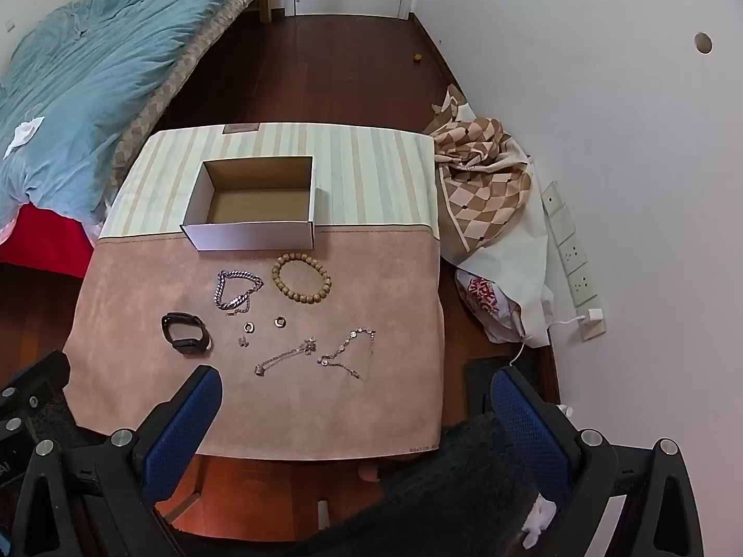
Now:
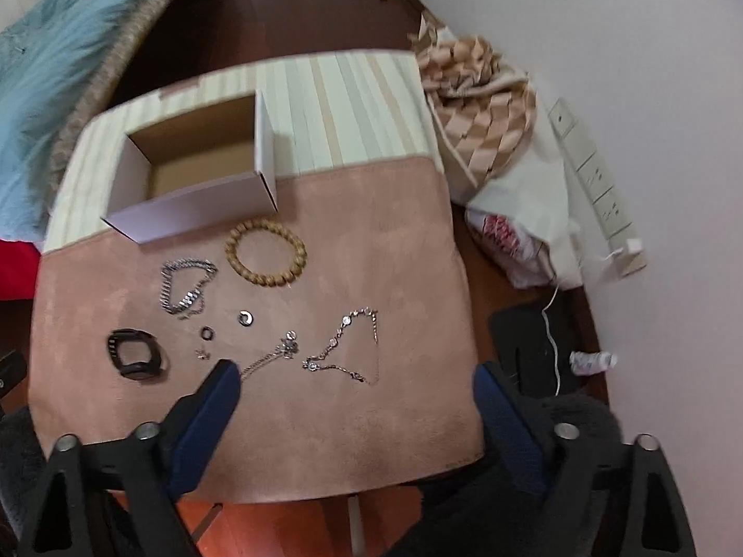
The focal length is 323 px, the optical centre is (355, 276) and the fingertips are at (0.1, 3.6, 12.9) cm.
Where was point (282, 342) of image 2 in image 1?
[304, 342]
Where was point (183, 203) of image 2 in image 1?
[246, 230]
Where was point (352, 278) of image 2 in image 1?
[361, 307]
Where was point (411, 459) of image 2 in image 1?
[384, 441]
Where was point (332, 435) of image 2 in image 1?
[330, 416]
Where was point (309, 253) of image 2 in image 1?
[333, 284]
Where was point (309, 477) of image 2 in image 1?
[307, 445]
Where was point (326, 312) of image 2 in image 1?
[339, 327]
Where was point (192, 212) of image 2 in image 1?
[251, 237]
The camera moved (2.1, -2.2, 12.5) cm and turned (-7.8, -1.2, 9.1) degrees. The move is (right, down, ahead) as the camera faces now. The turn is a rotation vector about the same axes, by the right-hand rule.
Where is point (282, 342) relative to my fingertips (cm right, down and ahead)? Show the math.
In image 1: (304, 342)
Lens distortion: small
Corrected for the turn = (304, 342) rotated by (7.8, 1.2, -9.1) degrees = (319, 304)
Shift in y = 304 - 342 = -38 px
Pixels from centre = 304 - 276 = 28 px
Depth = (focal length * move down - pixels from centre * move ahead) / shift = (323 * (-2.2) - 28 * 12.5) / (-38) = (-710.6 - 350) / (-38) = -1060.6 / (-38) = 27.9 cm
Right of the camera ~ -6.6 cm
Down from the camera ~ 5.9 cm
Offset = (right, down, depth) - fingertips = (-6.6, 5.9, 27.9) - (0.1, 3.6, 12.9) = (-6.7, 2.3, 15.0) cm
Would the fingertips close on that exact spot? no
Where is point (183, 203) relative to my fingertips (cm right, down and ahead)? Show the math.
In image 1: (246, 230)
Lens distortion: too large to triangulate
Estimated depth ~ 27.1 cm
Right of the camera ~ -16.5 cm
Down from the camera ~ -7.0 cm
Offset = (right, down, depth) - fingertips = (-16.5, -7.0, 27.1) - (0.1, 3.6, 12.9) = (-16.6, -10.6, 14.2) cm
Would the fingertips close on that exact spot? no
